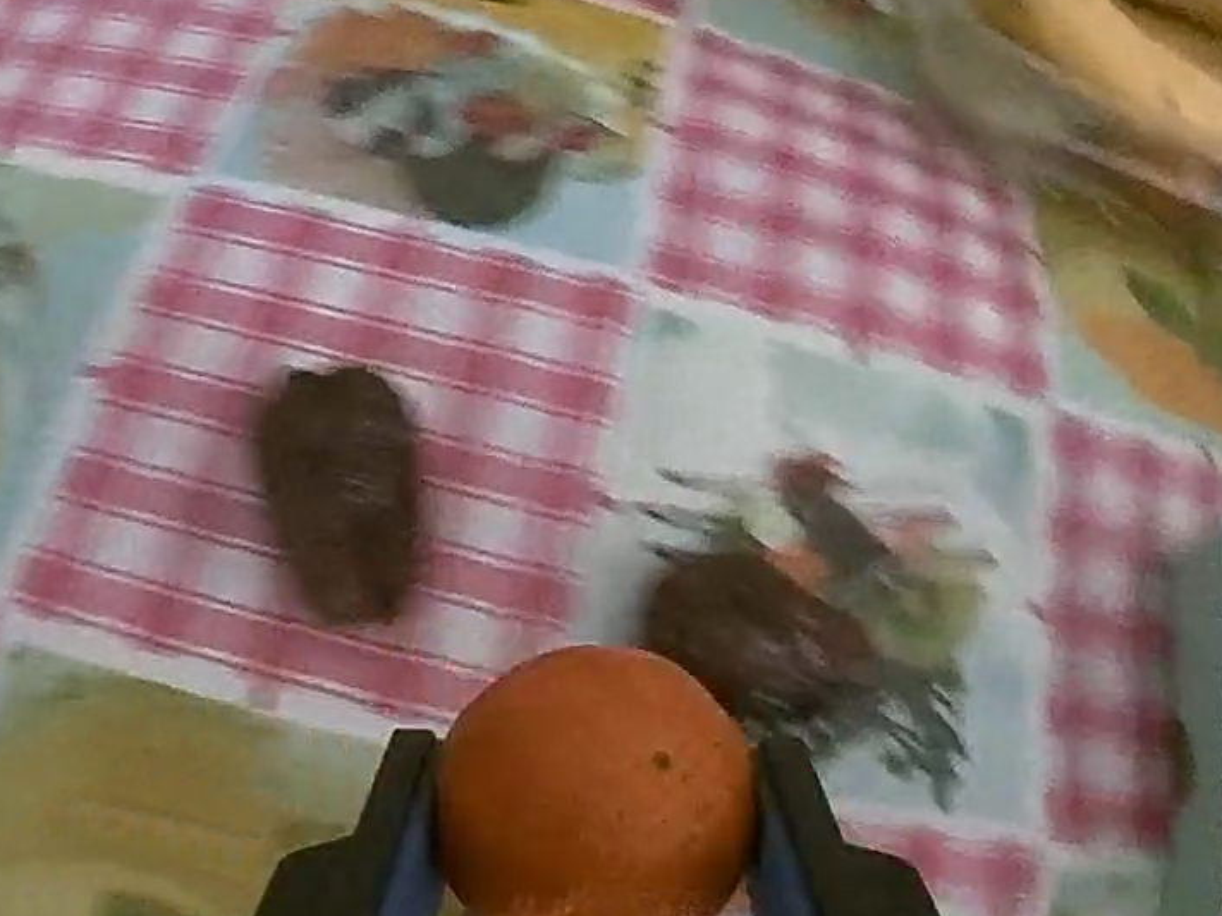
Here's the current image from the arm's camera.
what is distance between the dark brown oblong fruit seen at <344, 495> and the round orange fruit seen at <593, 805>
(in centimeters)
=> 12.1 cm
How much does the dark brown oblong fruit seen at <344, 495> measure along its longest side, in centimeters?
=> 5.4 cm
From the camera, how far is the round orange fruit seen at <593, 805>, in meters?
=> 0.097 m
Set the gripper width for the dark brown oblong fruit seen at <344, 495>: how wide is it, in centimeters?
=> 3.4 cm
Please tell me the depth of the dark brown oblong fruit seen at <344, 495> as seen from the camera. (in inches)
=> 8.1 in
